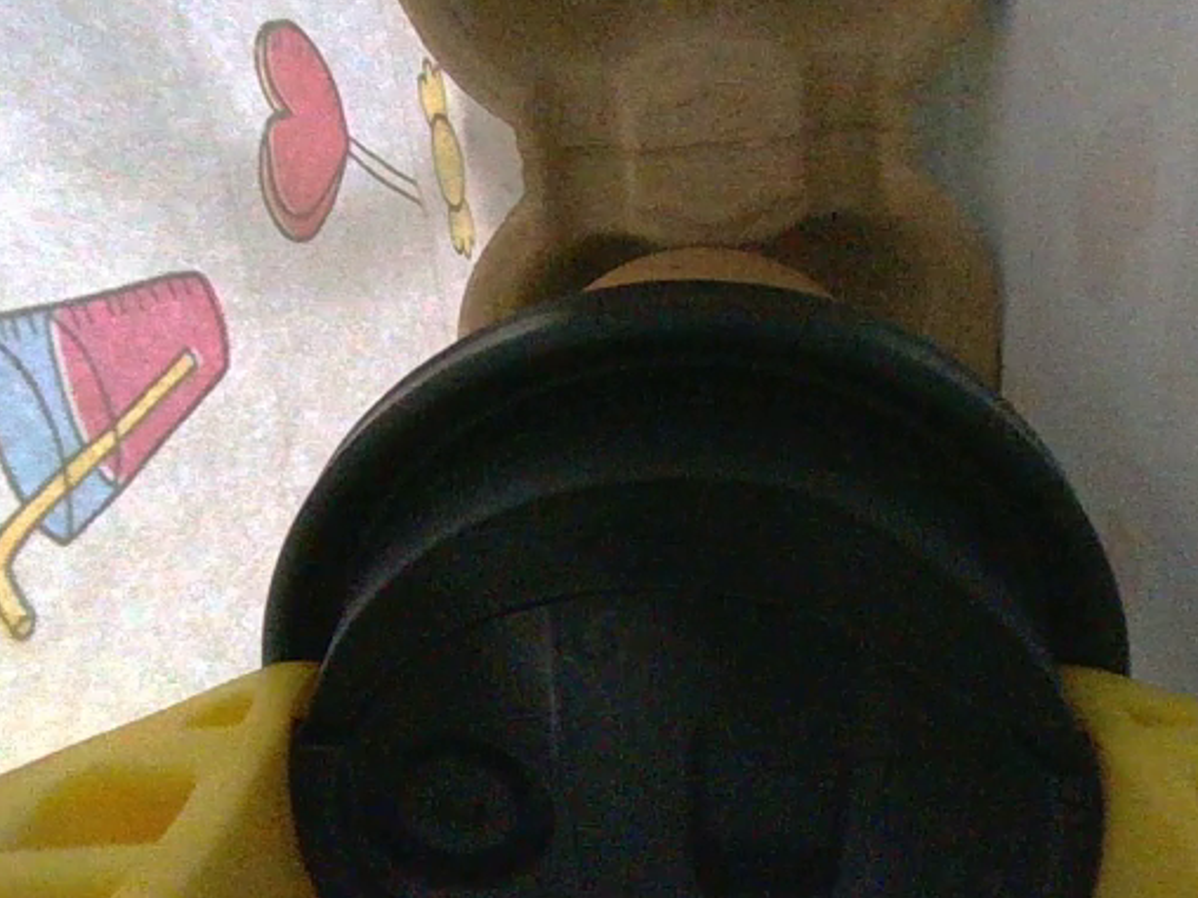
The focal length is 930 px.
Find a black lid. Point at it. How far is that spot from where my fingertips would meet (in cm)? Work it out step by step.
Where the fingertips would meet: at (693, 724), depth ≈ 9.3 cm
Black lid: at (689, 590), depth ≈ 7.4 cm
Forward = object depth - fingertip depth = 7.4 - 9.3 = -1.9 cm
Right of the fingertips ≈ -0.1 cm
Down from the fingertips ≈ -1.8 cm
Distance = √(forward² + right² + down²) = √((-1.9)² + (-0.1)² + (-1.8)²) = 2.6 cm
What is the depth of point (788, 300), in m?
0.083
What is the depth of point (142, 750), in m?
0.075
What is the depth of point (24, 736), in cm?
8.5
